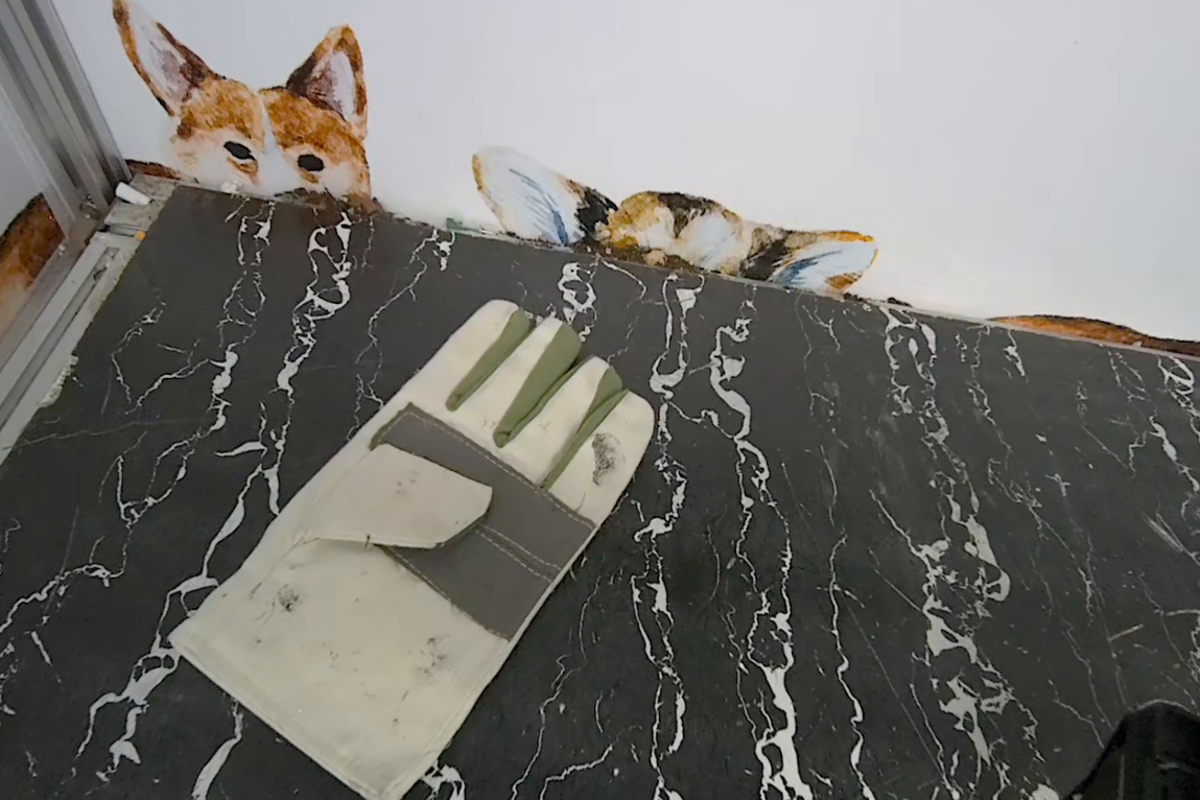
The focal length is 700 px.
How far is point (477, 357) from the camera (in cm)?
41.1
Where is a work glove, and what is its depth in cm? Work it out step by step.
Pixel: (360, 630)
Endpoints: (276, 729), (601, 361)
Span in the image = sqrt((601 - 276)**2 + (729 - 361)**2) = 491 px
Actual span ~ 24.0 cm
Depth = focal length * actual span / span in the image = 700 * 24.0 / 491 = 34.2 cm
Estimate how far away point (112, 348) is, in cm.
38.6
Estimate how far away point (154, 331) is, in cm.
39.7
